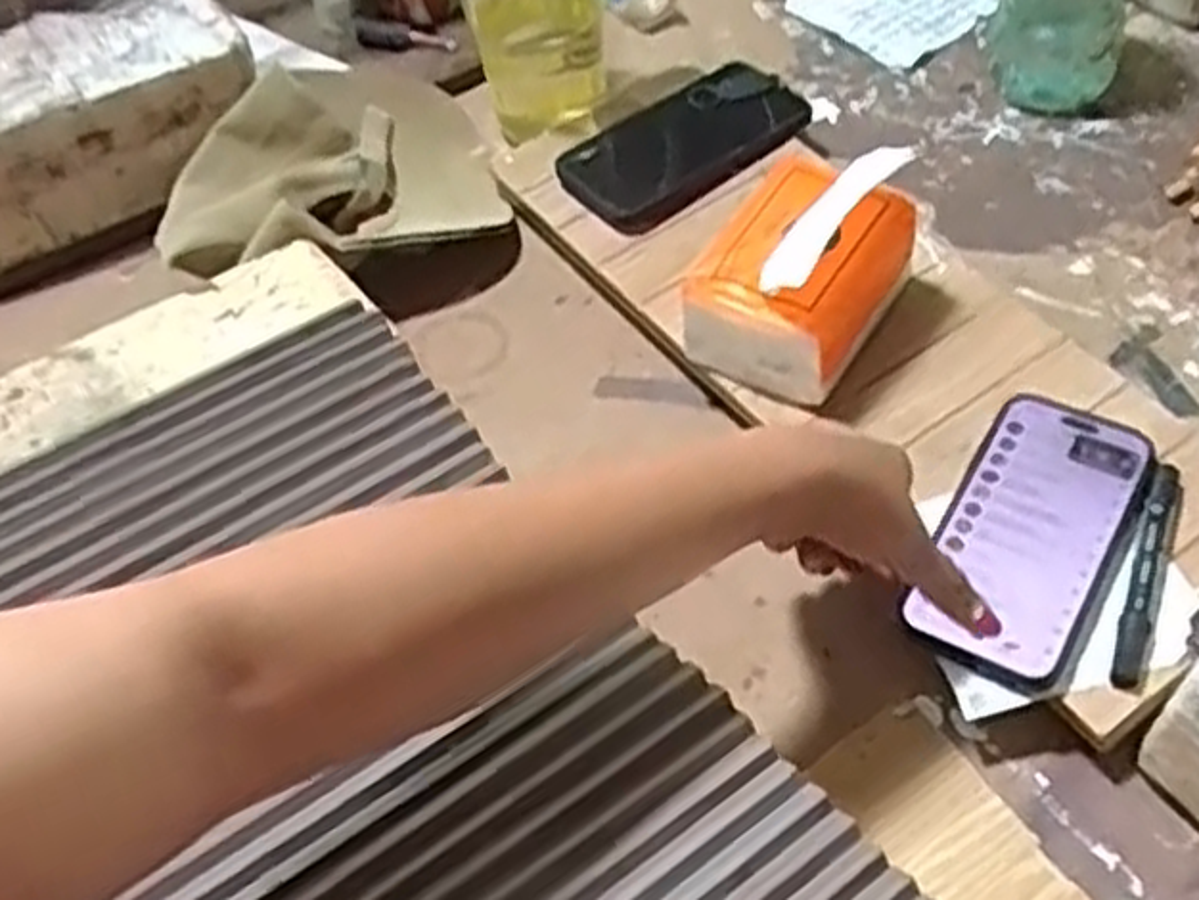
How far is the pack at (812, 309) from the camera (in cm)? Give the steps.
Opposite edges: (889, 185), (750, 388)
Physical size parallel to the image plane ≈ 13.4 cm
Size in the image = √((889 − 750)² + (388 − 185)²) = 246 px
Focal length ≈ 1270 px
Depth = focal length × physical size / size in the image = 1270 × 13.4 / 246 = 69.2 cm
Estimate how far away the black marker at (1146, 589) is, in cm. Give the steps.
Opposite edges: (1171, 464), (1124, 690)
Physical size parallel to the image plane ≈ 11.1 cm
Size in the image = √((1171 − 1124)² + (690 − 464)²) = 231 px
Depth = focal length × physical size / size in the image = 1270 × 11.1 / 231 = 61.0 cm
